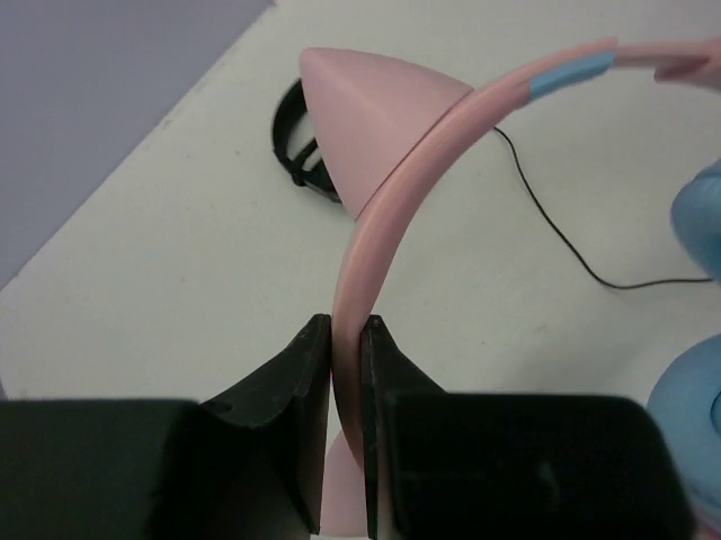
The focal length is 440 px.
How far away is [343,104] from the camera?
0.133 meters

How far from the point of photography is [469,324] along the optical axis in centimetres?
41.9

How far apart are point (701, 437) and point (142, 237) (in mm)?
619

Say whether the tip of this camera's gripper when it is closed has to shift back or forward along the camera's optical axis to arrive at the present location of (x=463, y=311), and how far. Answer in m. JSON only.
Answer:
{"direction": "forward", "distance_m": 0.275}

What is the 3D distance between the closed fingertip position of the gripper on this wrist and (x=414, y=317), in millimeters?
296

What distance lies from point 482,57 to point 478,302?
0.923 feet

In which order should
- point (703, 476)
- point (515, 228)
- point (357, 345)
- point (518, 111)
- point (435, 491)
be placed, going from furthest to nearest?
point (518, 111), point (515, 228), point (703, 476), point (357, 345), point (435, 491)

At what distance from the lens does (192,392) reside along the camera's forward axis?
50.2 centimetres

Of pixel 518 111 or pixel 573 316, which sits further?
pixel 518 111

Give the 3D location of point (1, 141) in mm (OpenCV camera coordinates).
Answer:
(-450, -168, 541)

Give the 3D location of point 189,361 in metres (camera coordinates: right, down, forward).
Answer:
(-0.204, 0.101, 0.515)

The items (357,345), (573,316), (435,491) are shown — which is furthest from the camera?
(573,316)

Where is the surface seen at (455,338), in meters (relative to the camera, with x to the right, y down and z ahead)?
(0.088, 0.060, 0.420)

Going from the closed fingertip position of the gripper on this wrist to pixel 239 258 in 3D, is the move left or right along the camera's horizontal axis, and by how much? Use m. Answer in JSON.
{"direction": "left", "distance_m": 0.144}

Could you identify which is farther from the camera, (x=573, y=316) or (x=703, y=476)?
(x=573, y=316)

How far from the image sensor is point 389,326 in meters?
0.446

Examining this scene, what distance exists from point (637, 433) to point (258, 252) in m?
0.514

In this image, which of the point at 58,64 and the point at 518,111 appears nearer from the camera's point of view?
the point at 518,111

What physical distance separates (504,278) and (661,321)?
134mm

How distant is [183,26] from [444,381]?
0.565m

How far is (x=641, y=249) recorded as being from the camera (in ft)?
1.269

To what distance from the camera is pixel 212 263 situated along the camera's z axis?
0.543m

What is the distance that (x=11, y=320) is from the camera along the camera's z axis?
2.095ft

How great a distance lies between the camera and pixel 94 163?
0.631 metres

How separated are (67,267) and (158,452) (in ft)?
2.387

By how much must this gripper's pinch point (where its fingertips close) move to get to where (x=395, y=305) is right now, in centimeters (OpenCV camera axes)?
(3.9, 1.4, 30.0)

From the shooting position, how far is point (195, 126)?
0.620 m
